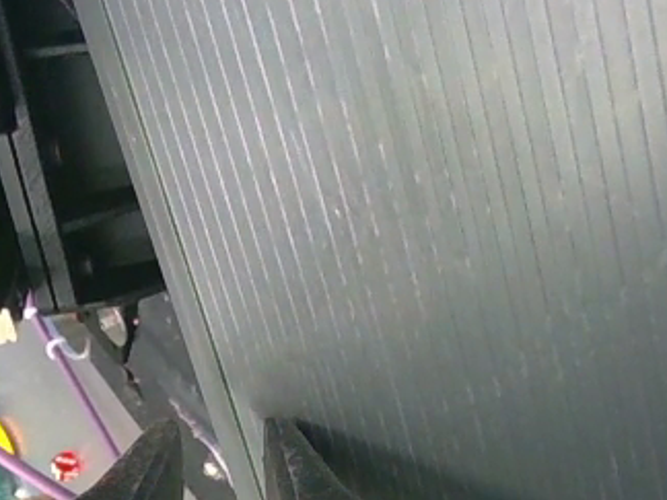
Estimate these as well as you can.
<question>The surface at (128,217) or the ribbed lid at pixel (521,138): which one is farther away from the camera? Answer in a sentence.</question>
<answer>As for the surface at (128,217) and the ribbed lid at pixel (521,138), the farther away is the surface at (128,217).</answer>
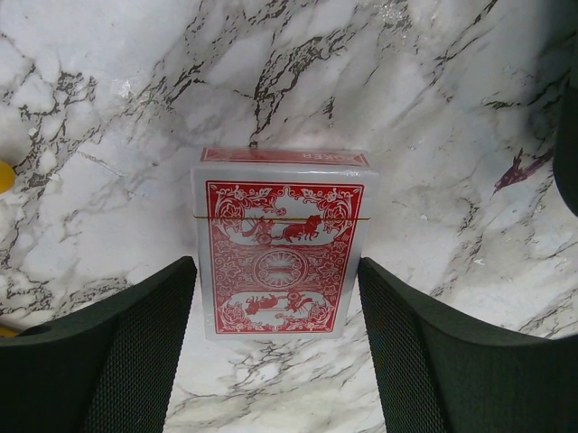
<question>The red-backed card deck at pixel (281,244) or the surface at (158,303): which one is farther away from the camera? Answer in a sentence.</question>
<answer>As for the red-backed card deck at pixel (281,244) and the surface at (158,303), the farther away is the red-backed card deck at pixel (281,244).</answer>
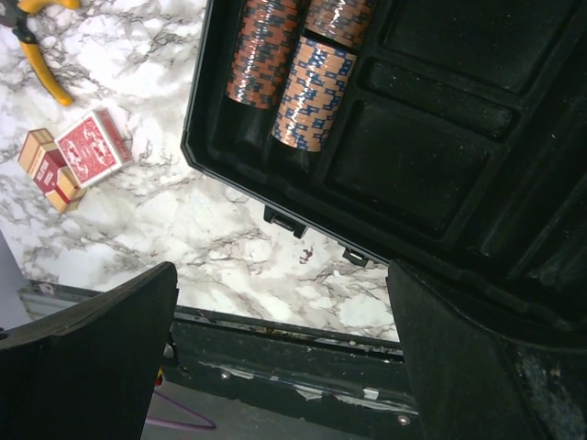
<question>The case at pixel (432,138) or the surface at (83,341): which one is farther away from the camera? Answer in a sentence.</question>
<answer>As for the case at pixel (432,138) and the surface at (83,341), the farther away is the case at pixel (432,138).</answer>
